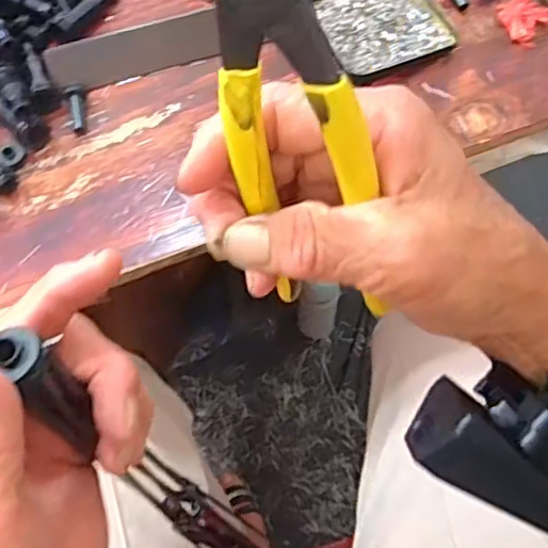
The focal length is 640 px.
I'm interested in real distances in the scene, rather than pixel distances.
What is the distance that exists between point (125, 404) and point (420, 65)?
13.90 inches

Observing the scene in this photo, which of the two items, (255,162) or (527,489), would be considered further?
(527,489)

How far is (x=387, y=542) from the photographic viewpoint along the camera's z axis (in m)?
0.511

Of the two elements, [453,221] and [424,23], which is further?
[424,23]

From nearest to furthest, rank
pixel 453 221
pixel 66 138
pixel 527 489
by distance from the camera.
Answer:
pixel 453 221
pixel 527 489
pixel 66 138

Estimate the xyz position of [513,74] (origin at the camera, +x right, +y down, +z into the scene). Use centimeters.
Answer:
(17.9, -15.0, 46.3)

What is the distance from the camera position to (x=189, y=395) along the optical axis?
3.567 ft

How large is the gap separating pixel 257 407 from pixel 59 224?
2.367 feet

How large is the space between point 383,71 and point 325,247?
309 mm

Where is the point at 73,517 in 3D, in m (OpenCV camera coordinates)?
(-0.074, 0.089, 0.248)

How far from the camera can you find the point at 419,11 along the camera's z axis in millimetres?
488

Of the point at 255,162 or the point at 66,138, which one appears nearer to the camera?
the point at 255,162

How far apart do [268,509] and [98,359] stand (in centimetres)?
85.9

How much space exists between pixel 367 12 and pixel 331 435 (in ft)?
2.447

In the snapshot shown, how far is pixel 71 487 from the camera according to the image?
25.3 cm

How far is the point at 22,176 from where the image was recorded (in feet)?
1.422

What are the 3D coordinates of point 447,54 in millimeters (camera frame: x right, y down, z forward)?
(133, -168, 471)

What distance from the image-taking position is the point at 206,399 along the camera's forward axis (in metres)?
1.087

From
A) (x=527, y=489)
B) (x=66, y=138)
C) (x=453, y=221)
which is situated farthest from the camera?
(x=66, y=138)

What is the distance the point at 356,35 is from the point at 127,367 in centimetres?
34.7

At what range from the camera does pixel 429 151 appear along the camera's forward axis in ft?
0.661

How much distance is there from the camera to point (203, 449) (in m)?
1.056

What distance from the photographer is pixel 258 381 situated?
3.622 ft
